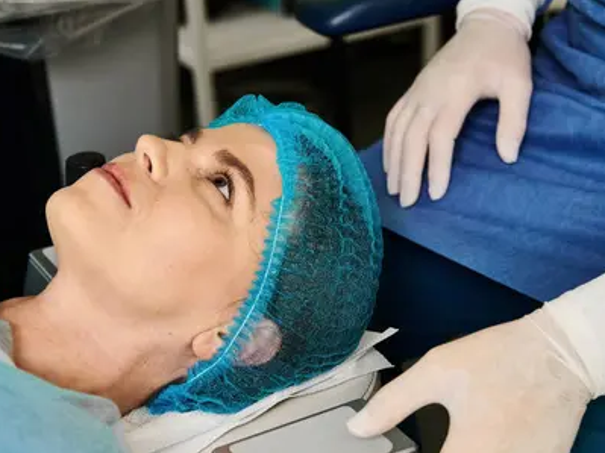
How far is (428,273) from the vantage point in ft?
4.00

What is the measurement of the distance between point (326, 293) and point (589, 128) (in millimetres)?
415

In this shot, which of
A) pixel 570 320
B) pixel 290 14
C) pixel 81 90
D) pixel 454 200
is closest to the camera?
pixel 570 320

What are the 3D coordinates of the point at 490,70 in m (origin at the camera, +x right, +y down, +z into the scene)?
(0.23, -0.20, 1.25)

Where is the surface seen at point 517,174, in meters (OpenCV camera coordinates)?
(0.26, -0.06, 1.22)

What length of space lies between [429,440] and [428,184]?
0.31 m

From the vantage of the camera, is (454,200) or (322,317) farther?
(454,200)

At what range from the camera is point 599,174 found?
3.84 feet

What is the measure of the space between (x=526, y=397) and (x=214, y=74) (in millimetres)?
2301

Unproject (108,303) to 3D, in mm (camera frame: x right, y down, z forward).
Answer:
(-192, 77, 991)

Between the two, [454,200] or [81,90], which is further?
[81,90]

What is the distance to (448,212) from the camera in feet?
4.02

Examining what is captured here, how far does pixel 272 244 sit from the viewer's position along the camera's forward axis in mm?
985

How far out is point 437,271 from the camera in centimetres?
122

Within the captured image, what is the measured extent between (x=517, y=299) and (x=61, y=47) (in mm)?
814

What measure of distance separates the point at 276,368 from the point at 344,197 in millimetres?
192

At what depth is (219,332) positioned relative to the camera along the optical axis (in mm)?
996

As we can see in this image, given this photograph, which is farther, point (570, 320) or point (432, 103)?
point (432, 103)

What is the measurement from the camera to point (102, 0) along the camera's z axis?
4.98ft

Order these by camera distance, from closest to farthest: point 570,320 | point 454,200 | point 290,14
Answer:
point 570,320 → point 454,200 → point 290,14

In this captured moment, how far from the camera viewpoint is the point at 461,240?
3.93 feet

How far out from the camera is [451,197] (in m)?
1.23

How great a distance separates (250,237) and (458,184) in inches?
13.8
